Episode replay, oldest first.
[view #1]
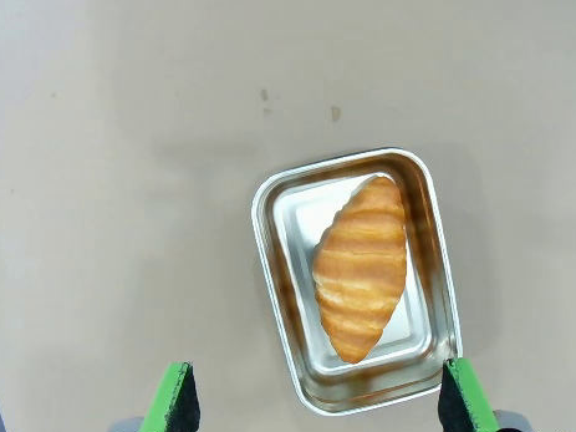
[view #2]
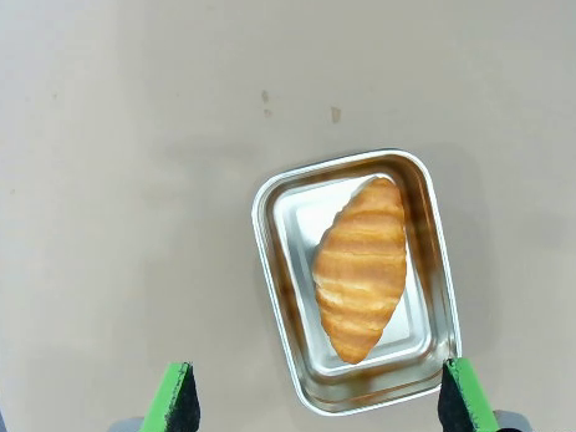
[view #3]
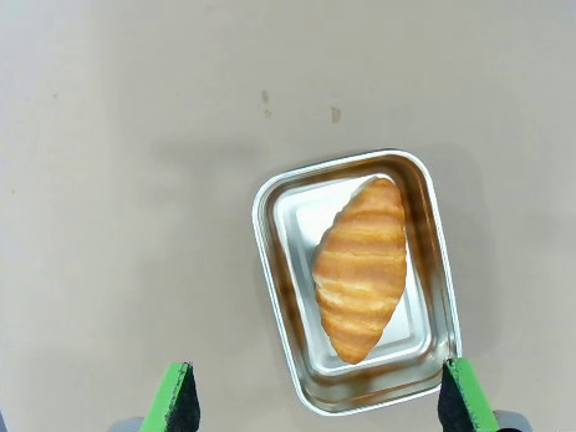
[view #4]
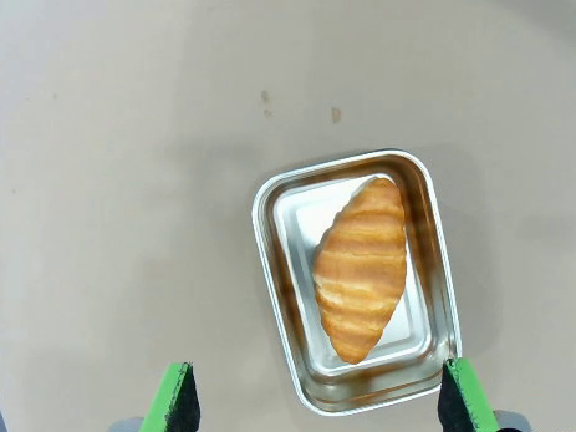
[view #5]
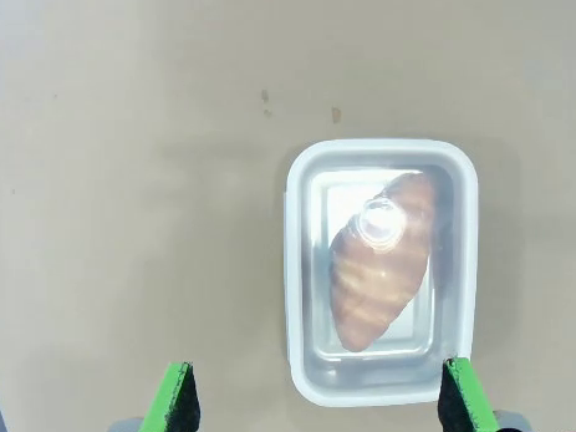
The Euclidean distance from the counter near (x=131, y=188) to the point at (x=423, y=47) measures 268 millimeters.
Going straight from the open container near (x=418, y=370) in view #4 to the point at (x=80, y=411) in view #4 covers 322 millimeters.
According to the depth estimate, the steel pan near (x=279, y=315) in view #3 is 332 millimeters from the camera.
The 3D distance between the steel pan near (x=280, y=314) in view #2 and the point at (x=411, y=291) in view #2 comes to 110 millimeters.
